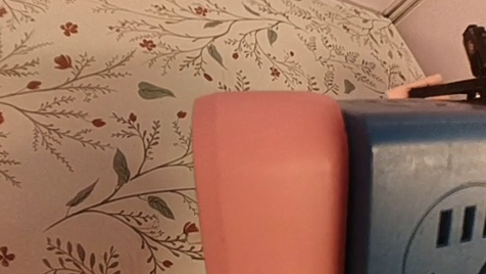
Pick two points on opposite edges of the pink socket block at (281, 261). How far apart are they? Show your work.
Actual size: about 2.7 cm
Edge pixels: (206, 261), (343, 261)
Size in the image = 343 - 206 = 137 px
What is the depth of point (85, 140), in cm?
21.9
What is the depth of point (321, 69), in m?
0.414
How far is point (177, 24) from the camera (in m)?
0.314
